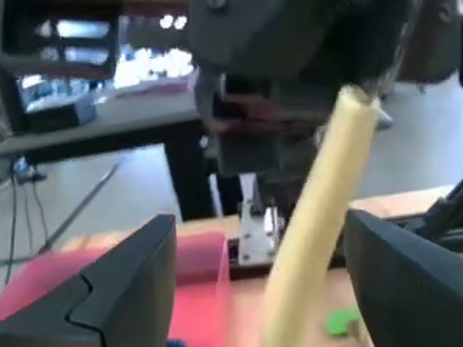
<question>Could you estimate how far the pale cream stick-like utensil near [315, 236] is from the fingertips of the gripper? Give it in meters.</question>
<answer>Looks like 0.015 m.</answer>
